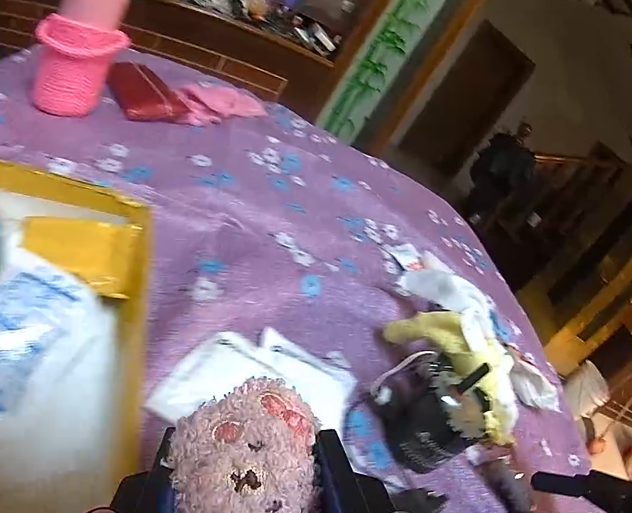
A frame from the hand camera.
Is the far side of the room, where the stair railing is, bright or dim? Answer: The far side of the room is dim and hard to make out.
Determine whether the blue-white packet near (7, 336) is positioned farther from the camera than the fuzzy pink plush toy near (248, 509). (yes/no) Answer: Yes.
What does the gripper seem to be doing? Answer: It seems to be holding or picking up a fuzzy pink plush toy.
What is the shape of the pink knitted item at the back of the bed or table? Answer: Round, like a cup
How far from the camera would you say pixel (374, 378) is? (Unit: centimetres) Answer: 31.8 centimetres.
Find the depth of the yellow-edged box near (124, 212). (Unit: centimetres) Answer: 25.4 centimetres.
